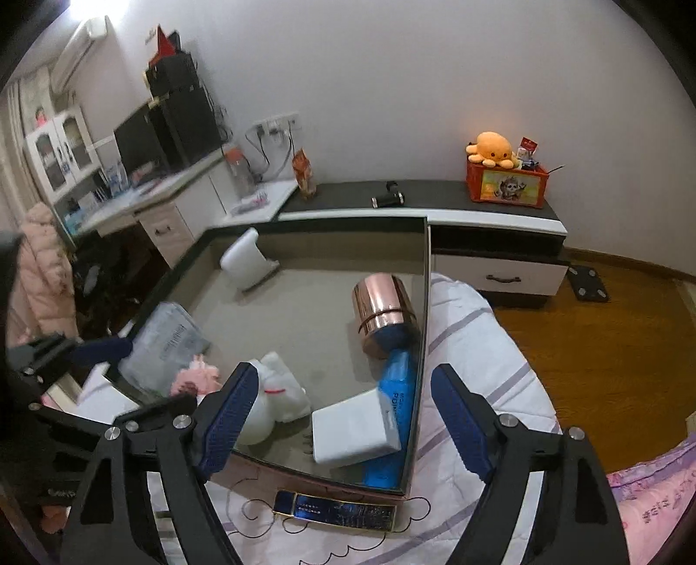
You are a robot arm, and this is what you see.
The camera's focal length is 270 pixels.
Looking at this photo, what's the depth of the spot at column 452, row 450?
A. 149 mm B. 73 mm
A.
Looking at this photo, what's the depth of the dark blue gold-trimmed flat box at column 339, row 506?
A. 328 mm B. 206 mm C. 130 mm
C.
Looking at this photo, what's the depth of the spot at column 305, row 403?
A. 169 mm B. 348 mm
A.
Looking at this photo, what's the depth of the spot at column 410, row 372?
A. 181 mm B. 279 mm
A.
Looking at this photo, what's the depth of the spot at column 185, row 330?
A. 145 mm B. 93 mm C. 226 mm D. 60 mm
C.
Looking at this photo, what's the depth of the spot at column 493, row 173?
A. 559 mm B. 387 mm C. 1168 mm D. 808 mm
D.
